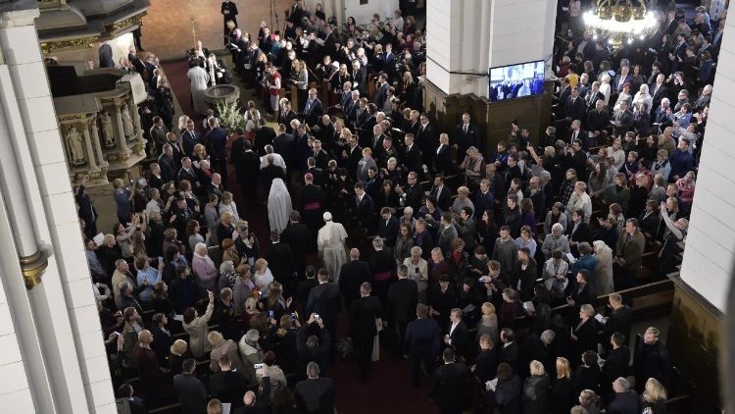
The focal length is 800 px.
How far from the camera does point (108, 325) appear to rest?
9.66 m

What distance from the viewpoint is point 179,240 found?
11.5 meters

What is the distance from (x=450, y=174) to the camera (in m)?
14.3

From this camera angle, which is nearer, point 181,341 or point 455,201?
point 181,341

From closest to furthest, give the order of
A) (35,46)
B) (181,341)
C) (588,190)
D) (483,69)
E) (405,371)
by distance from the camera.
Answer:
1. (35,46)
2. (181,341)
3. (405,371)
4. (588,190)
5. (483,69)

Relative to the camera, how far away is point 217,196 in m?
11.8

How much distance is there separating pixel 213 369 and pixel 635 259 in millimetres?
5821

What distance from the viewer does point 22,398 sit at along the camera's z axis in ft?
18.4

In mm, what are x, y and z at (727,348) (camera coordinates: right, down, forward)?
(427, 168, 945)

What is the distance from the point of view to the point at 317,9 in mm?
23250

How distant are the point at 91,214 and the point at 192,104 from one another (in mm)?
7520

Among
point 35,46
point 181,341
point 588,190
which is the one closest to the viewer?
point 35,46

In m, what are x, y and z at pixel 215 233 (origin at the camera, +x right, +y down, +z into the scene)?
(-2.30, 0.41, 12.02)

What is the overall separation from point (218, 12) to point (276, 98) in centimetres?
996

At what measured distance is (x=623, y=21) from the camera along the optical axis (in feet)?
38.1

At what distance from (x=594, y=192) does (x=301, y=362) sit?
5.90 m

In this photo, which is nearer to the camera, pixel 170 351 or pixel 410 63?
pixel 170 351

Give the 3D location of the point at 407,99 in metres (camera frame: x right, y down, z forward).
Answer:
(0.85, -2.31, 17.14)

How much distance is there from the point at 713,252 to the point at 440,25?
8125mm

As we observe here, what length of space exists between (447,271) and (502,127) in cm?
582

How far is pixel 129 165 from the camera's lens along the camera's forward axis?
46.4 feet

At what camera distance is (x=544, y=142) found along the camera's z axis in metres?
14.8

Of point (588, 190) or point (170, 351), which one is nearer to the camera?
point (170, 351)
